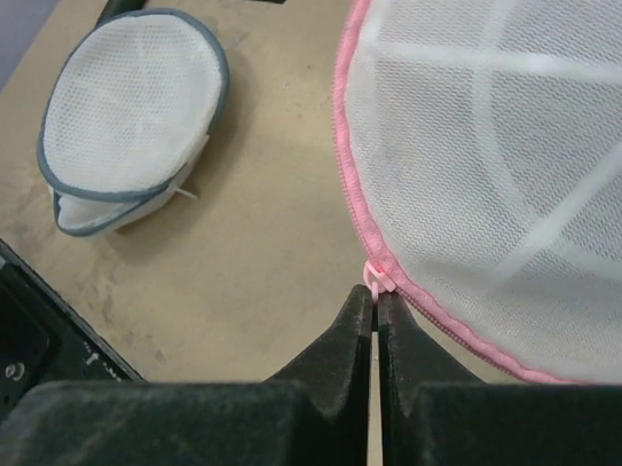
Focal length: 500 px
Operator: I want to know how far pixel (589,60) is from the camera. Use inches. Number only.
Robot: 4.1
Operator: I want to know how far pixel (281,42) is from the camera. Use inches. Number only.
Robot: 15.4
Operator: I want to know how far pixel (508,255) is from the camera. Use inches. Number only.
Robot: 4.6
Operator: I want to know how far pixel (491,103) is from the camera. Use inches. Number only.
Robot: 4.5
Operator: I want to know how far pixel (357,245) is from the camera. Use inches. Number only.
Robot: 11.5
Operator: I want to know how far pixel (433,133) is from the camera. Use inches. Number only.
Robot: 4.8
